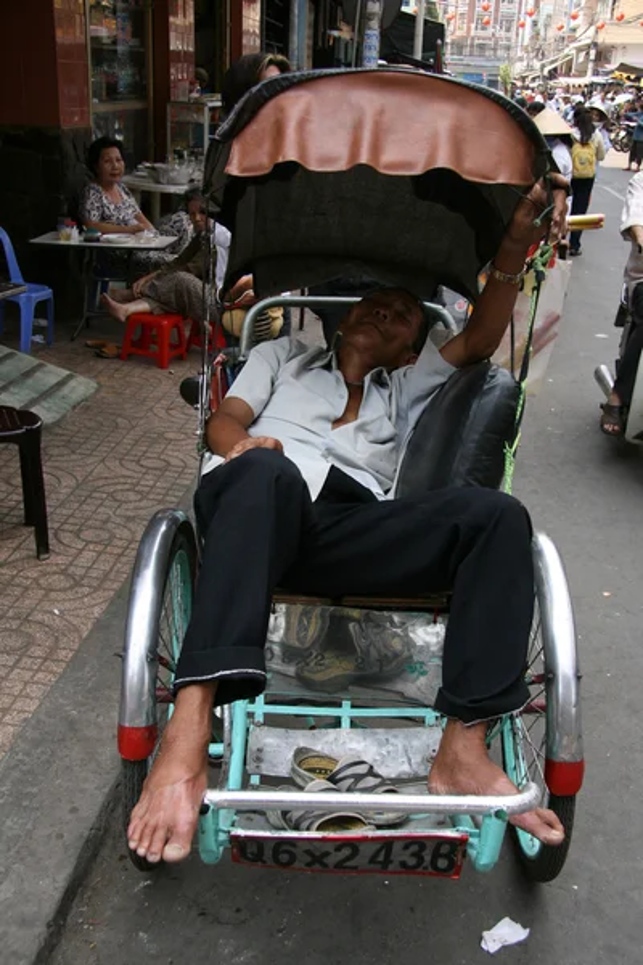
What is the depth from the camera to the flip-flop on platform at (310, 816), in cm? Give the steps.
Edges: (267, 819), (363, 817)
True span parallel to the image plane ≈ 20.7 cm
Span in pixels = √((363 - 267)² + (819 - 817)²) = 96 px
Focal length ≈ 900 px
Depth = focal length × true span / span in pixels = 900 × 20.7 / 96 = 194.1 cm
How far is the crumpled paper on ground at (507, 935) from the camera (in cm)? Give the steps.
Edges: (480, 948), (529, 928)
True span parallel to the image plane ≈ 12.8 cm
Span in pixels = √((529 - 480)² + (948 - 928)²) = 53 px
Depth = focal length × true span / span in pixels = 900 × 12.8 / 53 = 217.4 cm
